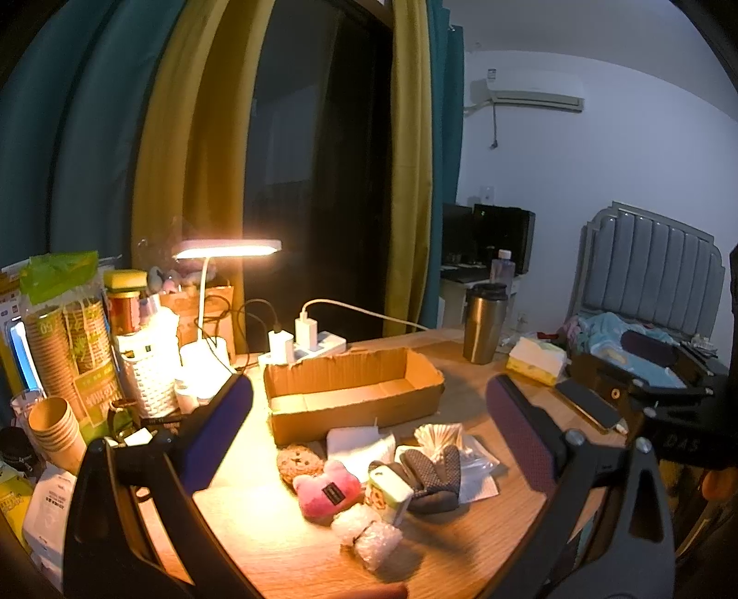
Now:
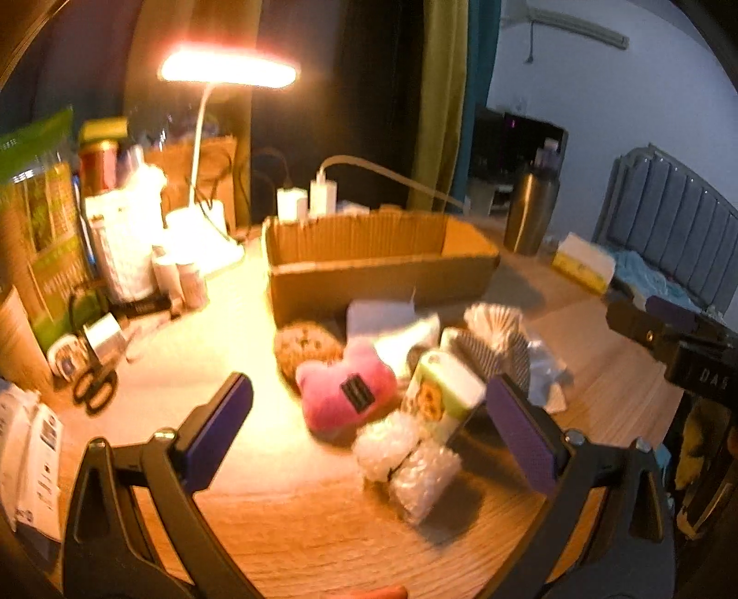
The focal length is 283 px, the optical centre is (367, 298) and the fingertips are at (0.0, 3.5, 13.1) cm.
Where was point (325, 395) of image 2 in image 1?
[313, 495]
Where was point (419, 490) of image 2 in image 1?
[372, 549]
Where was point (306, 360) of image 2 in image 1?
[298, 473]
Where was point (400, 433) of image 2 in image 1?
[359, 517]
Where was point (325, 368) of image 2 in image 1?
[312, 479]
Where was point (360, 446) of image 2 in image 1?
[335, 525]
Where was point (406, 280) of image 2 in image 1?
[369, 412]
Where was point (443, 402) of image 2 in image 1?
[384, 499]
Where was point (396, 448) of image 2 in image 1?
[357, 525]
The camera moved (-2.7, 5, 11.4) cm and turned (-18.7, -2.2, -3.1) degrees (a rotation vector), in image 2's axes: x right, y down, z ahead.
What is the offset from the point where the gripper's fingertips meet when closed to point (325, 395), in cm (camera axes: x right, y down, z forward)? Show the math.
In image 1: (313, 495)
Lens distortion: too large to triangulate
Depth ≈ 17.9 cm
Right of the camera ≈ -2.7 cm
Down from the camera ≈ 6.5 cm
Offset = (right, down, depth) - fingertips = (-2.7, 6.5, 17.9) - (0.0, 3.5, 13.1) = (-2.7, 3.0, 4.8) cm
Would closing now pinch that exact spot? no
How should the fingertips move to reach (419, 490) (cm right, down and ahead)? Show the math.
In image 1: (372, 549)
Lens distortion: too large to triangulate
Depth ≈ 13.1 cm
Right of the camera ≈ 3.0 cm
Down from the camera ≈ 10.9 cm
Offset = (right, down, depth) - fingertips = (3.0, 10.9, 13.1) - (0.0, 3.5, 13.1) = (3.0, 7.4, 0.0) cm
Would closing now pinch that exact spot? no
